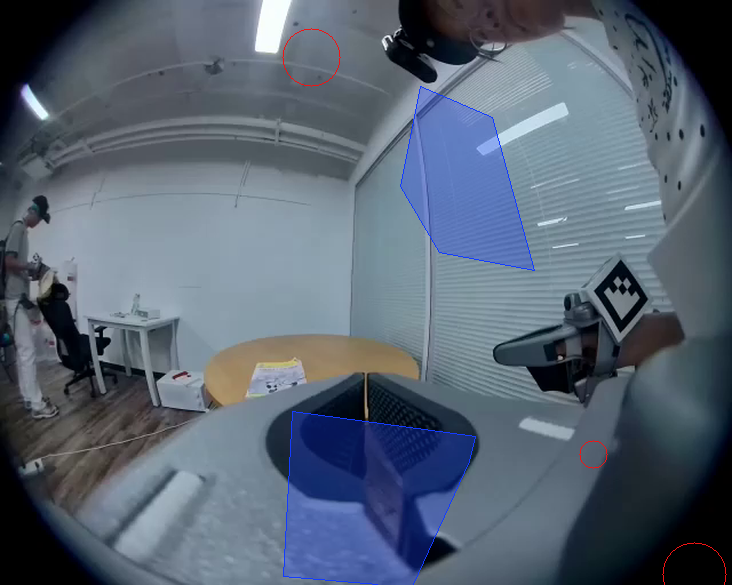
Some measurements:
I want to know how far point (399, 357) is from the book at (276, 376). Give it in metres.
I'd say 0.6m.

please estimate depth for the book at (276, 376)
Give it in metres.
It's roughly 0.5m from the lens.

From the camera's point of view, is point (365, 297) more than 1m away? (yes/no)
Yes.

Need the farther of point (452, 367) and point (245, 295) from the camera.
Point (245, 295) lies farther out.

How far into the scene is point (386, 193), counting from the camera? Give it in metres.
Point (386, 193) sits about 1.4m away.

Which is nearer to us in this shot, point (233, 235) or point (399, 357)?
Looks like point (399, 357).

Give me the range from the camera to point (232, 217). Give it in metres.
Looks like 1.6m.

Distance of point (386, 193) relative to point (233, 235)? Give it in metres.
My estimate is 1.7m.

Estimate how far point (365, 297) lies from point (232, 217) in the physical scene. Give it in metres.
roughly 1.8m

